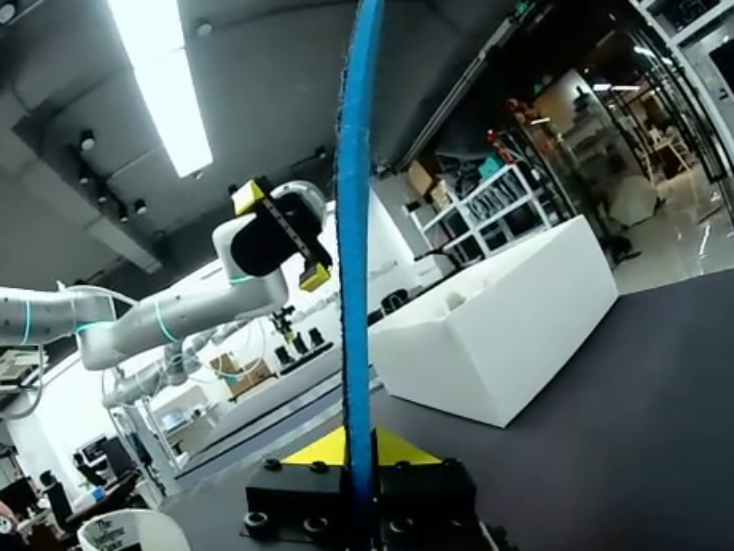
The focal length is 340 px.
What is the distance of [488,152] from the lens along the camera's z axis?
3071mm

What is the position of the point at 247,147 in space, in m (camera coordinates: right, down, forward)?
(-1.480, -1.636, 3.808)

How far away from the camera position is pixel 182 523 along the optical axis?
0.448m

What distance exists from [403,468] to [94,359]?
70.9cm

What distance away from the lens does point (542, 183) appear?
279.7 cm

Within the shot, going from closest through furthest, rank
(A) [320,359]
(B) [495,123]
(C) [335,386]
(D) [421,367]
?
(D) [421,367]
(C) [335,386]
(A) [320,359]
(B) [495,123]

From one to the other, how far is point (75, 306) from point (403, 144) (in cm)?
495.0

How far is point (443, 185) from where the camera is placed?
4020mm

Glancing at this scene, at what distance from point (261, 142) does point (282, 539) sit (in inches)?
174.22

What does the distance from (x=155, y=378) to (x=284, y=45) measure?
116.62 inches

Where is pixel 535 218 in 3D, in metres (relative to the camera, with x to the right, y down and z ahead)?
(2.020, -0.714, 3.633)

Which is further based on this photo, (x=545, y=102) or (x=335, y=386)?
(x=545, y=102)

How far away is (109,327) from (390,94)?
14.193 feet

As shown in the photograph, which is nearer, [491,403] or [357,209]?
[357,209]

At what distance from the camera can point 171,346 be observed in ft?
4.227

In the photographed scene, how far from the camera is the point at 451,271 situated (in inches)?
145.72

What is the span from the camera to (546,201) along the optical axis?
2942 mm

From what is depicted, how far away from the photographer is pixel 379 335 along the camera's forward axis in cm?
52.4

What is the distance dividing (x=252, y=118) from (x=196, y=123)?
1774 mm

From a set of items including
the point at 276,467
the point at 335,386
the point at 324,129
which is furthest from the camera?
the point at 324,129

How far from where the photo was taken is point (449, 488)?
70 mm

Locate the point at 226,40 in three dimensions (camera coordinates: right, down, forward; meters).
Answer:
(-1.156, -2.022, 2.138)

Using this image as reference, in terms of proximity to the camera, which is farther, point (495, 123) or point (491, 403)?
point (495, 123)
